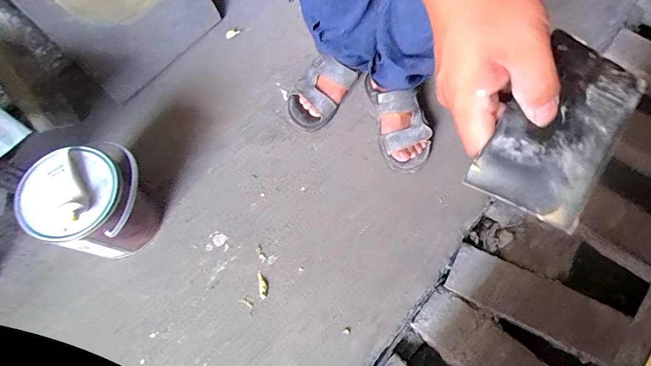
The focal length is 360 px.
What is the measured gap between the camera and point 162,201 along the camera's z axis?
2.248ft

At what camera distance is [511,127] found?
23.6 centimetres

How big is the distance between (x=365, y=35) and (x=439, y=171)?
11.71 inches

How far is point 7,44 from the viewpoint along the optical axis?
0.67m

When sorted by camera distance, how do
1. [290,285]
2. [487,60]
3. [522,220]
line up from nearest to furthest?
1. [487,60]
2. [290,285]
3. [522,220]

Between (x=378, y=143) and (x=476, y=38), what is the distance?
1.743 feet

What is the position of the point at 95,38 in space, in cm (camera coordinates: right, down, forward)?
(-43.4, -27.3, 67.3)

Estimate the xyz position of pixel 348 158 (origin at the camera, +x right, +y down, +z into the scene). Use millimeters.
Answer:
(47, -49, 741)

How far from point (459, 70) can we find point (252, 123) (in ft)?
1.97

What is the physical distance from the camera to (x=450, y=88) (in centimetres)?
23.0

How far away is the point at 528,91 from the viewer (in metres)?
0.22

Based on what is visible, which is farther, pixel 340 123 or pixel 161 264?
pixel 340 123

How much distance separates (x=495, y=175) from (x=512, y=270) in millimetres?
580

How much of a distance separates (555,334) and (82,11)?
1081mm

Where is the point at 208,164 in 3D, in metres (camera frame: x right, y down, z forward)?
(-0.237, -0.037, 0.724)

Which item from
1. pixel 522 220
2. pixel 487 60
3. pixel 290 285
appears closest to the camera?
pixel 487 60

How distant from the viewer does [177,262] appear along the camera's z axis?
26.41 inches

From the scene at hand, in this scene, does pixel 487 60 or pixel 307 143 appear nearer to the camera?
pixel 487 60

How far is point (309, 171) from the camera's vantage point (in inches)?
28.81

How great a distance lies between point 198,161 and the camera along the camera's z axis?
2.366 ft

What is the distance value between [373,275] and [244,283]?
0.778 ft

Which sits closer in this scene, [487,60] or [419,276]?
[487,60]

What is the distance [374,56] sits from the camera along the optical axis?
27.74 inches
